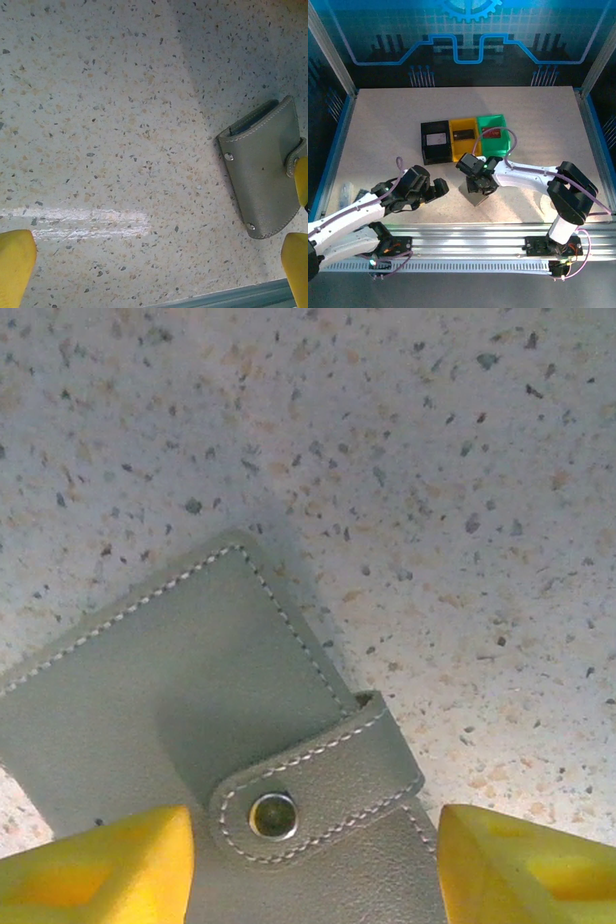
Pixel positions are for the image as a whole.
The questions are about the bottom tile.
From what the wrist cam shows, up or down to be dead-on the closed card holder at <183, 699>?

up

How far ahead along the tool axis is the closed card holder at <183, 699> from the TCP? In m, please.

0.023

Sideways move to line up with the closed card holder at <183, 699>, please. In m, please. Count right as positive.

-0.026

